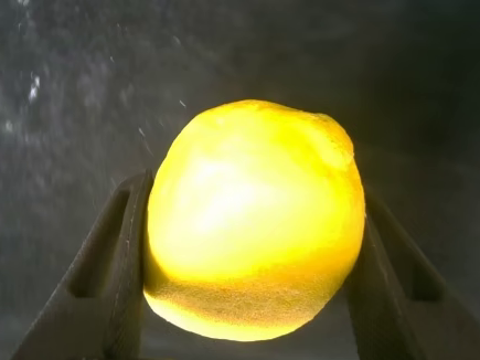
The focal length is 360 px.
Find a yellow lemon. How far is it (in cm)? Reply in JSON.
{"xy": [254, 228], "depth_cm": 8.6}
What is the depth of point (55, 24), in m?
0.138
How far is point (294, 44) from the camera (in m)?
0.135
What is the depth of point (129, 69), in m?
0.146
